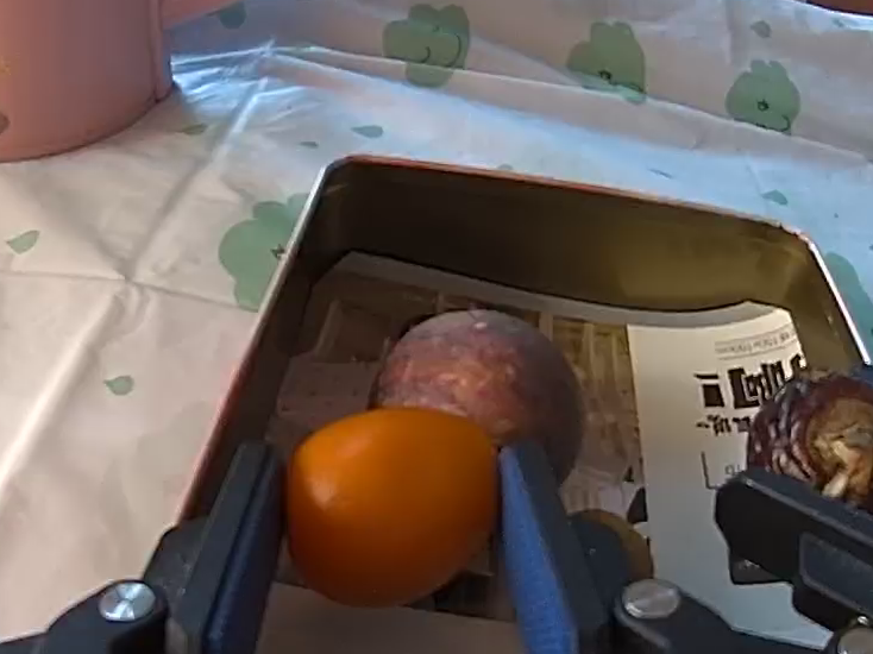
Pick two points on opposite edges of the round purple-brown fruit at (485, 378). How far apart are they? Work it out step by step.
Actual size ≈ 4.5 cm
Edge pixels: (393, 343), (584, 416)
Size in pixels = sqrt((584 - 393)^2 + (416 - 343)^2) = 204 px
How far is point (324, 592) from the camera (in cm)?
11.3
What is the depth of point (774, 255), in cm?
20.3
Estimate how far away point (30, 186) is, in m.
0.270
